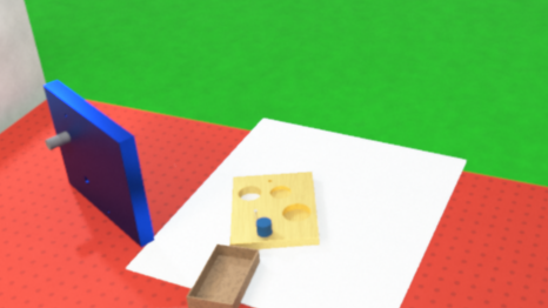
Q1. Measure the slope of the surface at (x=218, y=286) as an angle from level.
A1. around 0 deg

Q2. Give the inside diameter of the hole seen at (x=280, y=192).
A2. around 3 centimeters

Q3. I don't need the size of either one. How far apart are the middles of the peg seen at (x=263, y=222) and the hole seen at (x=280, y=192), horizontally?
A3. around 8 centimeters

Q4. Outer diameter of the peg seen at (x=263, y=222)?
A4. around 2 centimeters

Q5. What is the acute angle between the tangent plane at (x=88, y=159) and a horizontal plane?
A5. around 90 deg

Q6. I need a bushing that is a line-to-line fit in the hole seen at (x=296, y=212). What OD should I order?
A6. around 4 centimeters

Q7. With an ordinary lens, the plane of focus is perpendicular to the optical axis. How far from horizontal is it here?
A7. around 56 deg

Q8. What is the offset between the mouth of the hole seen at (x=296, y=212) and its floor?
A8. around 1 centimeter

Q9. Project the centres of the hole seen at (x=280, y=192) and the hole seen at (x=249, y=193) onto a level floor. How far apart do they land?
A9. around 4 centimeters

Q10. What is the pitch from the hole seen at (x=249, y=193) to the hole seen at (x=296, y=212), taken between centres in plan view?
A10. around 8 centimeters

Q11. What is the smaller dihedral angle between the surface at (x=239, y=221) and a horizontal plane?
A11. around 0 deg

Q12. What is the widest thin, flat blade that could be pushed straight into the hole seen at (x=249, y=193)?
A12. around 3 centimeters

